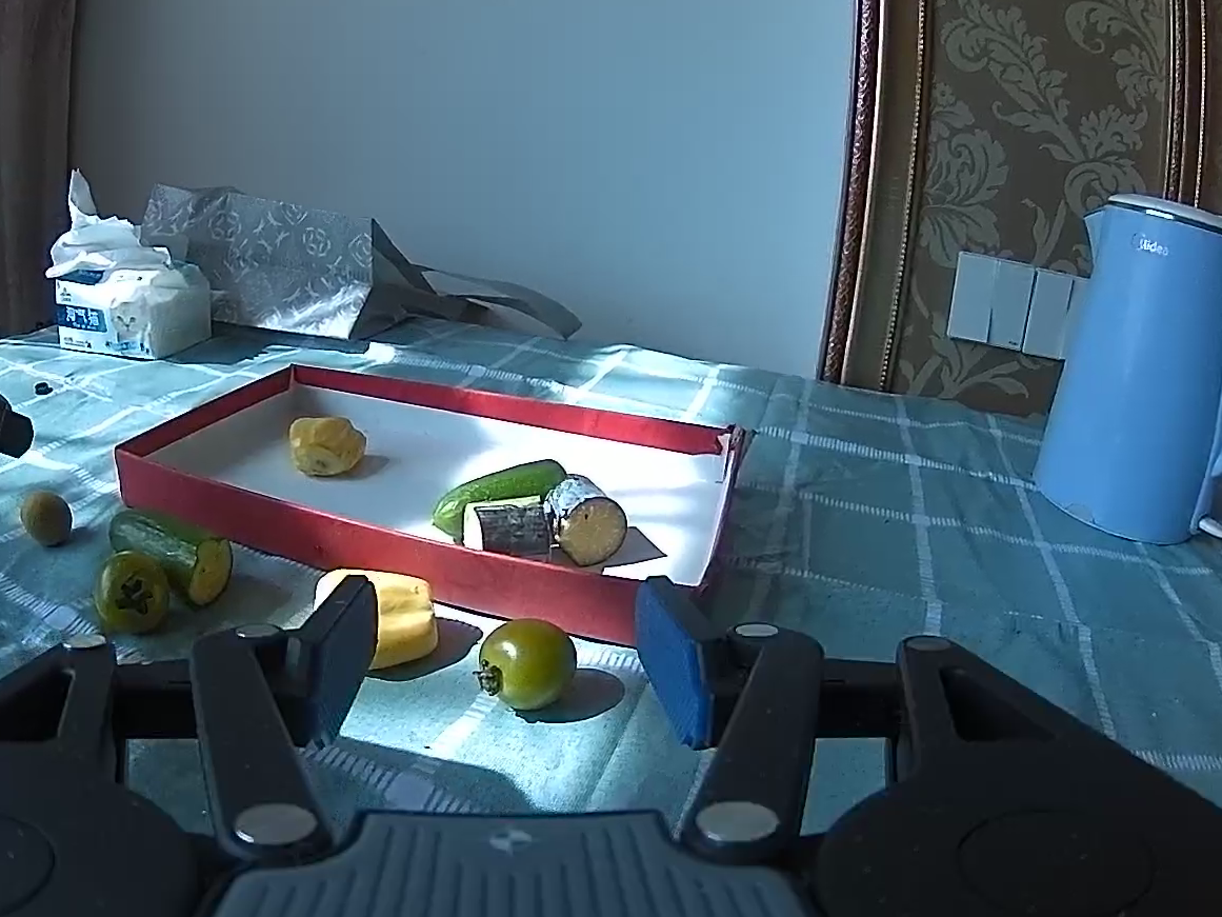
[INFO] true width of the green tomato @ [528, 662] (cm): 3.5
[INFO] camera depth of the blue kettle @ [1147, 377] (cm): 39.9
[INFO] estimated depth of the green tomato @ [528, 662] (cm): 26.9
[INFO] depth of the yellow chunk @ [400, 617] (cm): 30.2
